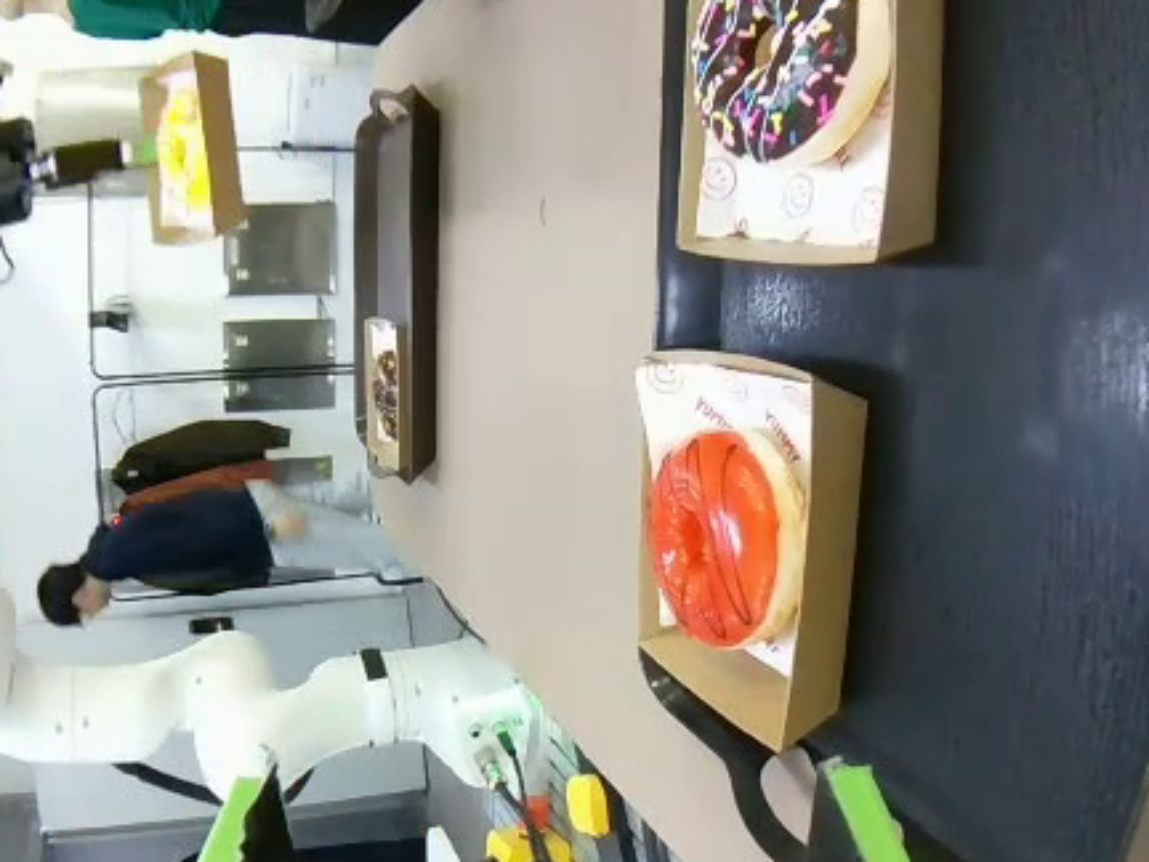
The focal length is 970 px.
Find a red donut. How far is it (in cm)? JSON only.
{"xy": [724, 490], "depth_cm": 38.2}
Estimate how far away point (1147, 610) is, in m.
0.234
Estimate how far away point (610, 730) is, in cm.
59.5
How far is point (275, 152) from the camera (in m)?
3.837
